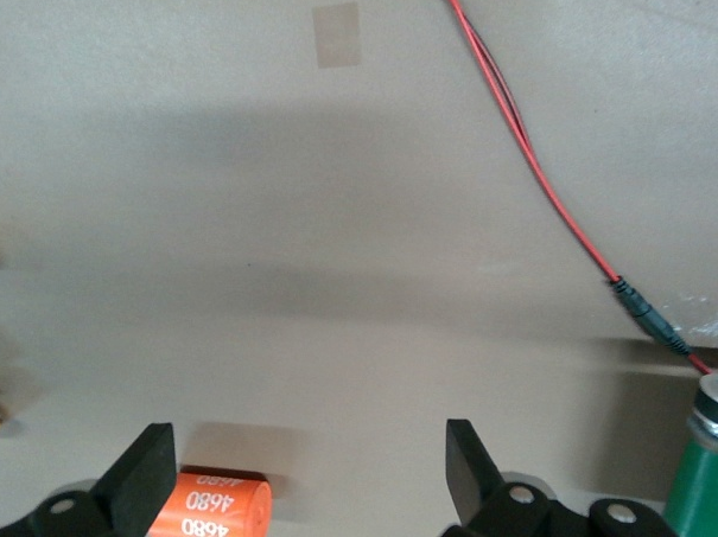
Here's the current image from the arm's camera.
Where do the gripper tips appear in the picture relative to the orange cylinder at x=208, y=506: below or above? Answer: Above.
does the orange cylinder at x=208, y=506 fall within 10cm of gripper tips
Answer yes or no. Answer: No.
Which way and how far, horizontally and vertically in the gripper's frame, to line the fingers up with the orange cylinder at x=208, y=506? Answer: Left: 8.6cm and down: 13.0cm.
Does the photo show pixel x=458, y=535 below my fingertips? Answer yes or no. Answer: Yes.
